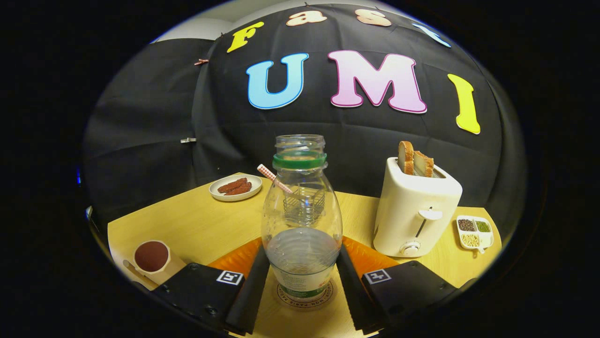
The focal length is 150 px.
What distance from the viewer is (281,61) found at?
1.659ft

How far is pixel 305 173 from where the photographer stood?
0.092 meters

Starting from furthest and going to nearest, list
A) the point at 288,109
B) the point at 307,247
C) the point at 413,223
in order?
the point at 288,109 → the point at 413,223 → the point at 307,247

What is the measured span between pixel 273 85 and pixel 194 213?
25.50 inches

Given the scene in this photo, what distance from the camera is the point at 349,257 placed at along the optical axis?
0.322 ft

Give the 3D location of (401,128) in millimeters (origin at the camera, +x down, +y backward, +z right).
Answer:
(-181, -423, 333)

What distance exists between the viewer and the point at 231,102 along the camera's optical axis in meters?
0.687

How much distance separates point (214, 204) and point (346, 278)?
1.549 ft

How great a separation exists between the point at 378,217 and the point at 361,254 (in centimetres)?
22.4

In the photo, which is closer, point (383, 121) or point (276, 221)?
point (276, 221)

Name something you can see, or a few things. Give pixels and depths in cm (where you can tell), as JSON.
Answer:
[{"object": "white cup", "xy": [153, 257]}, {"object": "white toaster", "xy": [415, 211], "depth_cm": 16.8}, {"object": "checked straw", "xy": [273, 178]}, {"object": "round printed coaster", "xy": [304, 304]}, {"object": "orange mat", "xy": [235, 257], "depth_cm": 9.4}, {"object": "clear plastic bottle", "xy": [303, 220]}]

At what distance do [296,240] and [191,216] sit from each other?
16.83 inches

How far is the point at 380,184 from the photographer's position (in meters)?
0.512

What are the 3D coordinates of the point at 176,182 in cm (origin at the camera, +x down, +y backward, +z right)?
(5.7, -79.5, -89.2)

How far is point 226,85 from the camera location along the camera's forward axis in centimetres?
67.0

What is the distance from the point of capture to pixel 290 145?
9.0cm

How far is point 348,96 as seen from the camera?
1.510ft

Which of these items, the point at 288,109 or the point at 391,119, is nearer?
the point at 391,119
